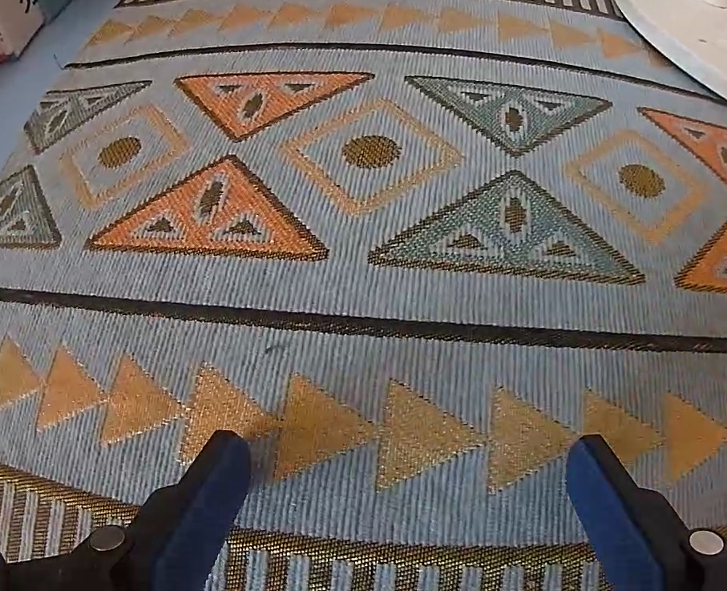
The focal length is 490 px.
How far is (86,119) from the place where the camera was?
0.613 feet

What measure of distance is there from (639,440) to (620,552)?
5.3 cm

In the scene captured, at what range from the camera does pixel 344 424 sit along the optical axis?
0.411 feet

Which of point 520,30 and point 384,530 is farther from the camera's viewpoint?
point 520,30

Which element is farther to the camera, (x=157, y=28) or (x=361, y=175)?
(x=157, y=28)

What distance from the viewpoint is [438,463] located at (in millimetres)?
119

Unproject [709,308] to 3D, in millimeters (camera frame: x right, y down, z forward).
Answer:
(115, 4, 135)

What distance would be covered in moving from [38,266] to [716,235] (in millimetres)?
250

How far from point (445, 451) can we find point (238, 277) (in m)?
0.079

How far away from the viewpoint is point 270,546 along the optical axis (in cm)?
11.1

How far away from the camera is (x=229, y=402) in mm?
129

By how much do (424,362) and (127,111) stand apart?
165 mm

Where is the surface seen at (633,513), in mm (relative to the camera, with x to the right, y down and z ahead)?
(49, 40, 74)

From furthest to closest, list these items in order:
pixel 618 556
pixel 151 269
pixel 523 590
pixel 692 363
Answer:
pixel 151 269 > pixel 692 363 > pixel 523 590 > pixel 618 556

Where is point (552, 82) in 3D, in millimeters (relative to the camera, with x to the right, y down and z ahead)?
(78, -91, 184)

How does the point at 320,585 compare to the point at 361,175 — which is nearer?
the point at 320,585

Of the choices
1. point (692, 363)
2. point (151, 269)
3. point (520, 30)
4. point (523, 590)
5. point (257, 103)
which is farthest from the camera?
point (520, 30)

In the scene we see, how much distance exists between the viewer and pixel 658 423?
0.392 feet

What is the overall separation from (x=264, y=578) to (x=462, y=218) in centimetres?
11.9

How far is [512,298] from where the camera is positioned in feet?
0.458

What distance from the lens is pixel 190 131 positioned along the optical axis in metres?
0.177

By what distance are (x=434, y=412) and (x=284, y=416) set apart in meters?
0.040

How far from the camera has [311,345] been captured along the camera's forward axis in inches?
5.33
